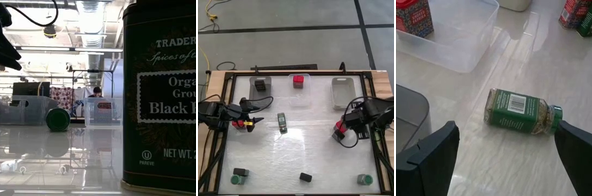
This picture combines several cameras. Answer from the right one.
[request] My fingers vs the fallen jar at <521, 111>: how far apart, left to right?
(a) left: 1.3 inches
(b) right: 1.3 inches
[reply] (b)
[request] find the forward offset of the fallen jar at <521, 111> from the fingertips along the approach axis
(a) 3.4 inches
(b) 10.6 inches
(c) 7.2 inches
(d) 5.0 inches
[reply] (d)
